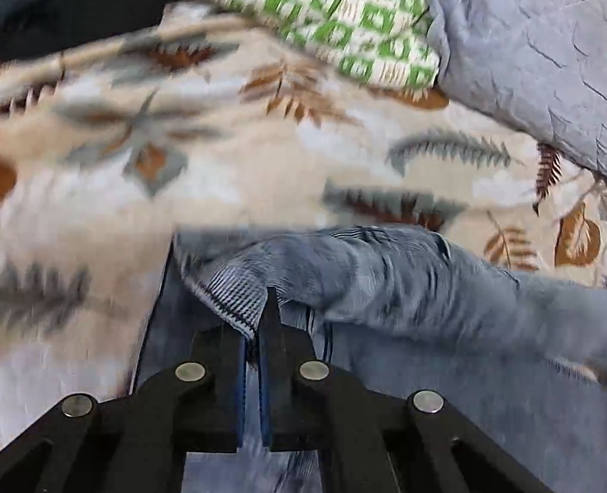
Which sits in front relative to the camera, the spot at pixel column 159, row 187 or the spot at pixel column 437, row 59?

the spot at pixel column 159, row 187

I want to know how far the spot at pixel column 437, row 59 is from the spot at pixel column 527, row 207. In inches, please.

9.2 inches

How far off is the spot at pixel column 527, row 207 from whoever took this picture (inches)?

16.7 inches

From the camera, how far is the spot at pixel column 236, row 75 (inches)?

14.6 inches

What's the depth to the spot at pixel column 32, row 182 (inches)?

9.6 inches

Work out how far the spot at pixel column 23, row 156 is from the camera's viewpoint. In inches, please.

9.6 inches

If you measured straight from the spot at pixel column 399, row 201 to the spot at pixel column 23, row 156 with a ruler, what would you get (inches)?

14.0 inches

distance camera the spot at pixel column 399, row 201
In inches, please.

14.1 inches

